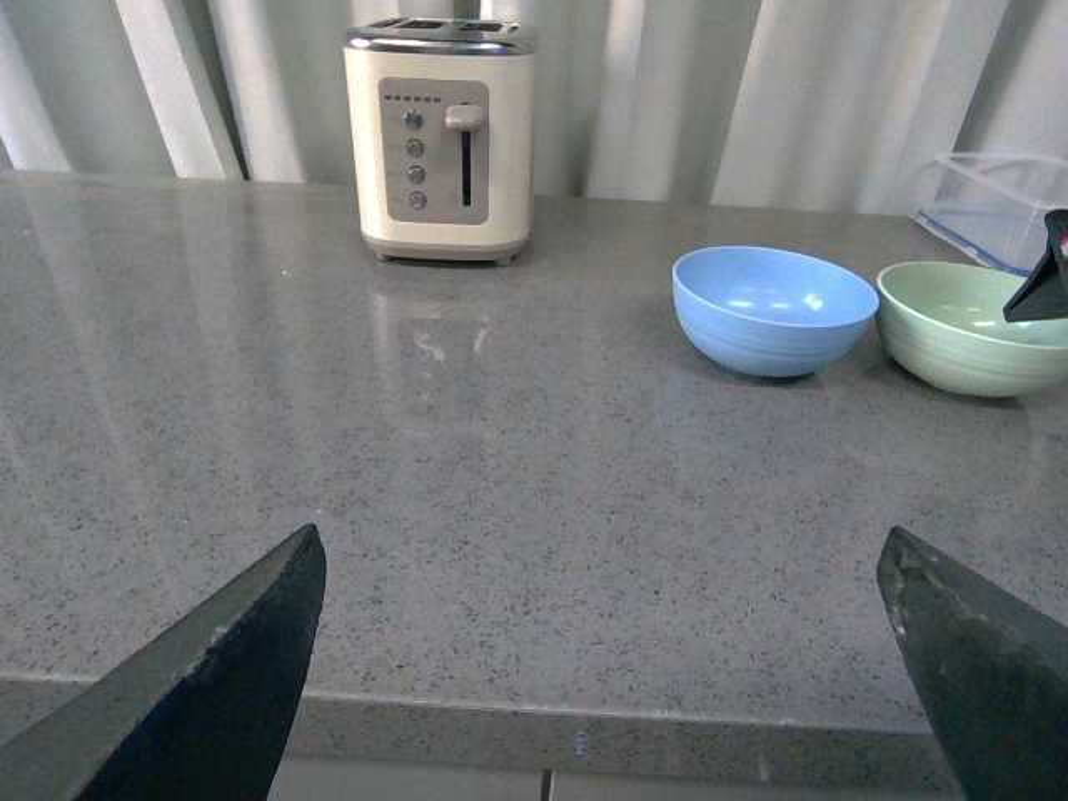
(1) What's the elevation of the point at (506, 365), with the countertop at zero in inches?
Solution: 0.0 inches.
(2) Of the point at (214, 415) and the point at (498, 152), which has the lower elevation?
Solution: The point at (214, 415).
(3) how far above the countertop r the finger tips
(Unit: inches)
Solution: 5.6 inches.
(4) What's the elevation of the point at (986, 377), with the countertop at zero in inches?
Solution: 1.1 inches.
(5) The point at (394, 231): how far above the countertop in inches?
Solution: 1.5 inches.
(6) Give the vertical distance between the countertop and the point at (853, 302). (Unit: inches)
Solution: 1.8 inches.
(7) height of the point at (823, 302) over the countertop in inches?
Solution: 1.4 inches.
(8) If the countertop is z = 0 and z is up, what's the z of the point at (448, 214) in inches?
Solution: 2.1 inches.
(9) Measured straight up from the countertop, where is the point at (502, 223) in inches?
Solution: 1.8 inches.
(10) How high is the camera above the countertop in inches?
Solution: 8.4 inches.
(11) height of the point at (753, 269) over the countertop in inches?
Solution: 1.8 inches.
